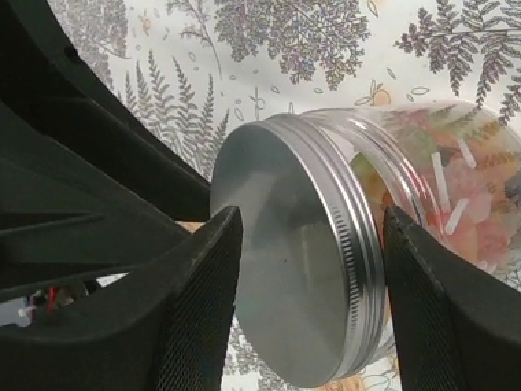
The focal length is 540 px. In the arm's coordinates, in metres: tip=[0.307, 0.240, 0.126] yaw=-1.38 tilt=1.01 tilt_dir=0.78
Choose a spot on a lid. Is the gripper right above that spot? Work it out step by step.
Lid: pixel (310, 297)
Spot straight below the gripper: (310, 217)
Offset right in the image ≈ 0.001 m
Offset up in the image ≈ -0.023 m
Image right, in the arm's axes = (cos(yaw), sin(yaw)) = (cos(-1.38), sin(-1.38)) = (0.190, -0.982)
Image up, in the arm's axes = (-sin(yaw), cos(yaw)) = (0.982, 0.190)
Move = offset right × image right + offset up × image up = 0.001 × (0.190, -0.982) + (-0.023) × (0.982, 0.190) = (-0.022, -0.005) m
Goal = tip + move = (0.307, 0.240) + (-0.022, -0.005) = (0.285, 0.235) m
Length of the move = √((-0.022)² + (-0.005)²) = 0.023 m
Lined up (within 0.02 m)? 0.023 ≥ 0.02, so no
